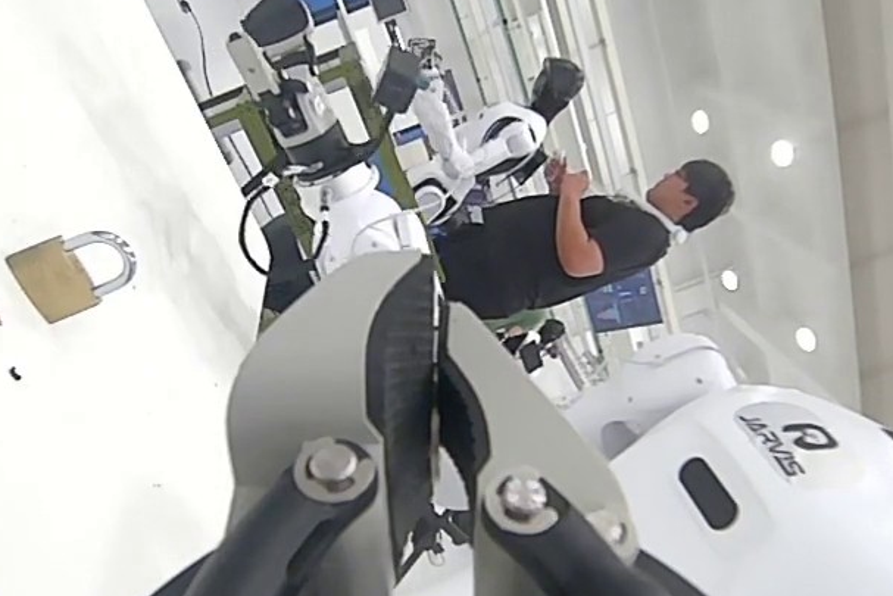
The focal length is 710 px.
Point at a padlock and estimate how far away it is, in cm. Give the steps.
Position in the image: (56, 281)
Edges: (61, 237), (90, 307)
Apparent size = √((90 - 61)² + (307 - 237)²) = 76 px
Real size ≈ 4.3 cm
Depth = focal length × real size / apparent size = 710 × 4.3 / 76 = 40.2 cm
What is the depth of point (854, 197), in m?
4.294
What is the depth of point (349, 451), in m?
0.090
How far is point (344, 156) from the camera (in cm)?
63.3
